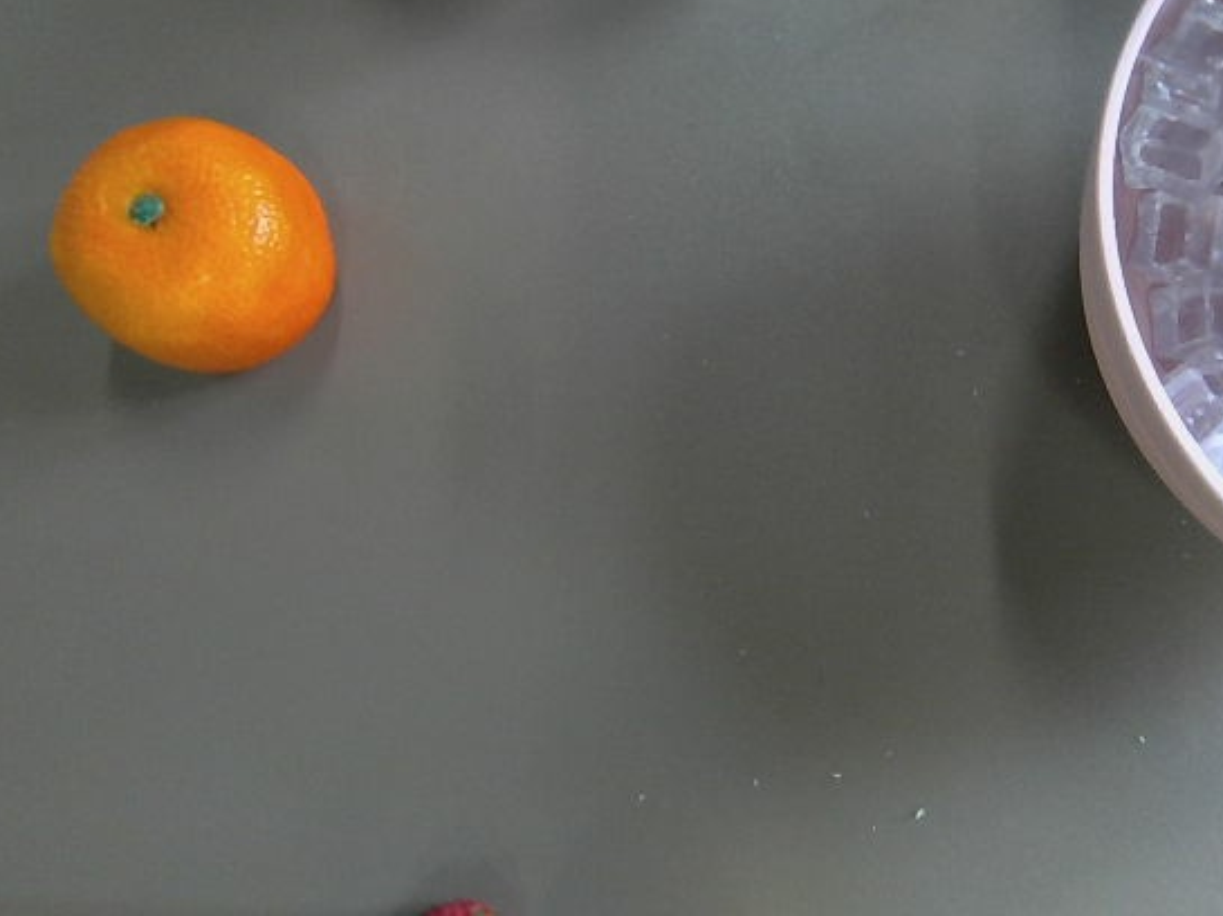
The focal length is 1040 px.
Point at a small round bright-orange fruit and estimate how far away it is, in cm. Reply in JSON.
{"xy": [196, 243], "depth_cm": 27.8}
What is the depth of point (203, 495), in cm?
31.9
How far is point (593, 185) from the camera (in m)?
0.333
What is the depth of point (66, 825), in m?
0.302
